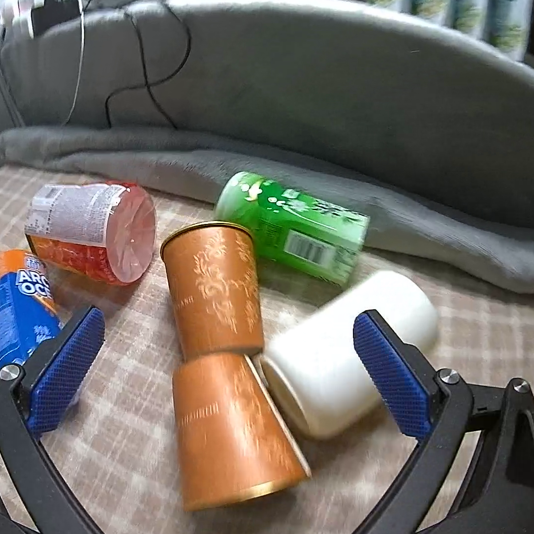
**To make the green cup seen at (301, 231) bump the orange cup seen at (208, 258) by a sideways shove, should the shove go rightward or leftward, as the camera sees it?**
leftward

**Tracing a straight line with your finger from the orange cup seen at (208, 258) toward the green cup seen at (301, 231), do you move right or left?**
right

**If the green cup seen at (301, 231) were picked up and set down right beside the white cup seen at (323, 389), would it have moved mostly toward the camera or away from the camera?**
toward the camera

